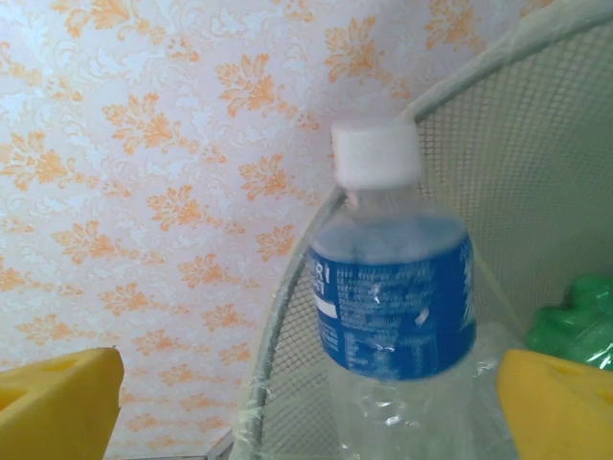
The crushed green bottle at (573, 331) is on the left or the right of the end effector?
right
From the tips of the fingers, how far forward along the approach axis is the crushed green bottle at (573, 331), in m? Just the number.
0.074
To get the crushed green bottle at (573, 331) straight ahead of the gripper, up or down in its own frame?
down
